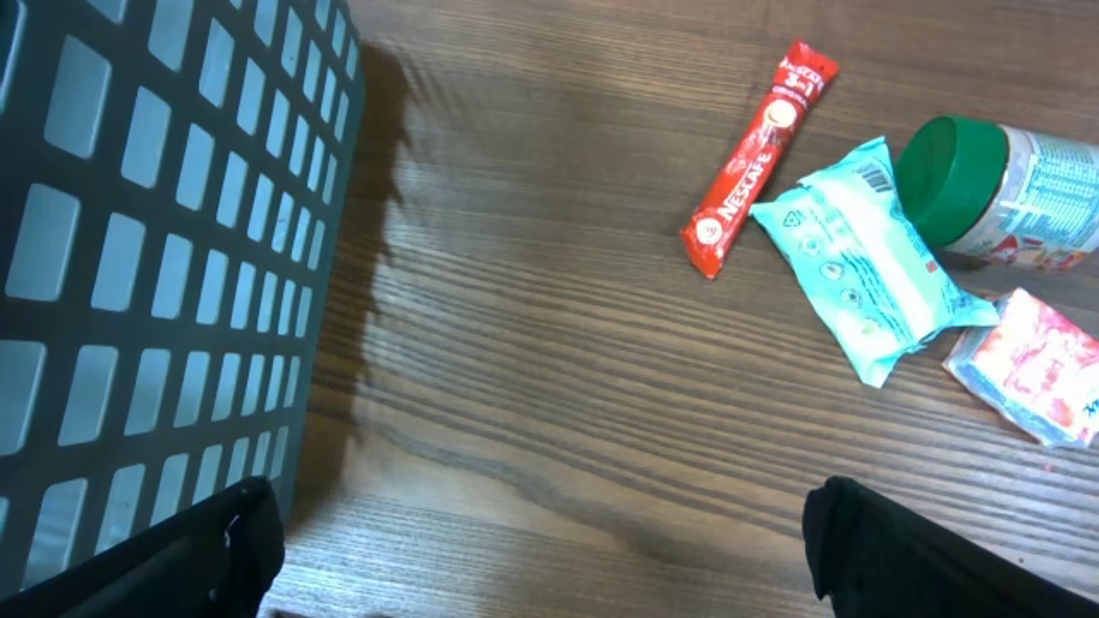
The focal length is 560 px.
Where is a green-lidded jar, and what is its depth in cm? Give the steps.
Pixel: (998, 182)
Edge pixels: (984, 260), (1014, 130)
Apparent size = sqrt((1014 - 984)^2 + (260 - 130)^2) = 133 px
Actual size: about 6.6 cm
Distance = focal length * actual size / apparent size = 560 * 6.6 / 133 = 27.8 cm
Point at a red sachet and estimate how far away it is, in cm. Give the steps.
Pixel: (807, 71)
Edge pixels: (692, 262), (816, 54)
Apparent size = sqrt((816 - 692)^2 + (262 - 54)^2) = 242 px
Actual size: about 14.9 cm
Distance = focal length * actual size / apparent size = 560 * 14.9 / 242 = 34.5 cm
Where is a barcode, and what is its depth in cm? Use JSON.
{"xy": [871, 172], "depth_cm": 30.1}
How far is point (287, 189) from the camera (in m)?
0.249
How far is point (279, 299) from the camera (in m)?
0.254
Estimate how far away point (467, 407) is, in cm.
33.1
